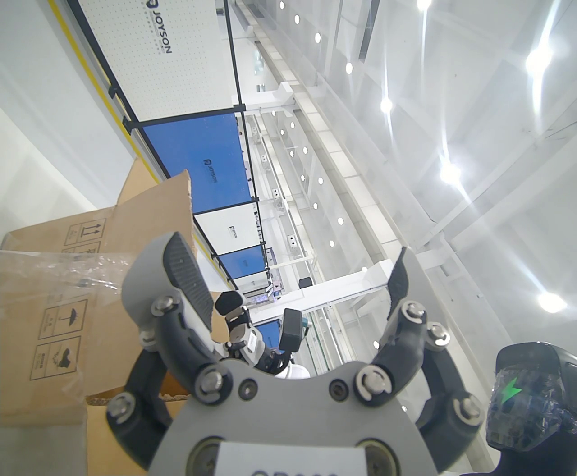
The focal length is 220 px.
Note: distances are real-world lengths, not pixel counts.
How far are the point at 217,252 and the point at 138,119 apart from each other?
278.1cm

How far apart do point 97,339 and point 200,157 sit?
2764 millimetres

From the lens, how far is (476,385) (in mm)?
4601

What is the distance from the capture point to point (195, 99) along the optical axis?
2.029 m

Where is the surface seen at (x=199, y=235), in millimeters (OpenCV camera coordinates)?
(-1656, -42, 3720)

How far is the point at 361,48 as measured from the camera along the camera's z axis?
6031 millimetres

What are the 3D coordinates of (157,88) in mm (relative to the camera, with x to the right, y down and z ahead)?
(-1240, -1354, 1857)

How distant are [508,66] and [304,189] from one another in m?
6.784

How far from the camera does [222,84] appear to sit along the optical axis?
1.988 meters

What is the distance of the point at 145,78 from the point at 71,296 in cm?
238.9

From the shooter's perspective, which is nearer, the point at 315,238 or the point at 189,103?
the point at 189,103

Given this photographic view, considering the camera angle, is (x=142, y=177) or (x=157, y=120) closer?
(x=142, y=177)

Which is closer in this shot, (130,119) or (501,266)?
(130,119)

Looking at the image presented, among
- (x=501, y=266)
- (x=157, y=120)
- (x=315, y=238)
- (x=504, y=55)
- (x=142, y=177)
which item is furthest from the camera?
(x=315, y=238)

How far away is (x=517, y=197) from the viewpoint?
3520 millimetres

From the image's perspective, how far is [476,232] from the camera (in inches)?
175.64

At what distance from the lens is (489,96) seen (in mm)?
3522

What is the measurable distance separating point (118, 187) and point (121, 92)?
2.943ft

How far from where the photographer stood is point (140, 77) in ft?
5.745

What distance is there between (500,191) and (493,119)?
133.0 cm

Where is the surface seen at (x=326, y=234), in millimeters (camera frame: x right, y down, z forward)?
(1316, -133, 8748)

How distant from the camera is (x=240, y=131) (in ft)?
8.137

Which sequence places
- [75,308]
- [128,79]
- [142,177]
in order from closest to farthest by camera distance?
[75,308], [142,177], [128,79]
